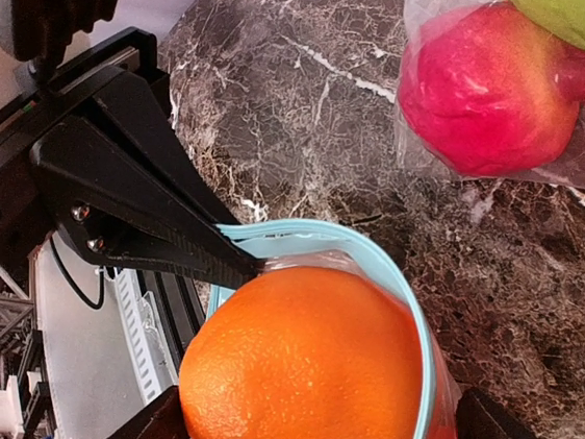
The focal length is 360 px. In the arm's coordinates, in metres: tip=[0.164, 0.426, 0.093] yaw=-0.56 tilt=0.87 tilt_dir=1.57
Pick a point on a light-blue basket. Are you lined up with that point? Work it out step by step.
Light-blue basket: at (283, 238)
Spot straight below the gripper: (324, 410)
Error right in the image ≈ -0.006 m
Error up in the image ≈ 0.049 m
Image right, in the arm's axes = (cos(yaw), sin(yaw)) = (cos(-0.56), sin(-0.56)) = (0.847, -0.531)
Image up, in the arm's axes = (-sin(yaw), cos(yaw)) = (0.531, 0.847)
Move = error right · image right + error up · image up = -0.006 · (0.847, -0.531) + 0.049 · (0.531, 0.847) = (0.021, 0.045) m
Goal = tip + move = (0.164, 0.426) + (0.021, 0.045) = (0.185, 0.471) m
Length of the move = √(0.021² + 0.045²) = 0.050 m
Lined up (within 0.02 m)? 0.050 ≥ 0.02, so no
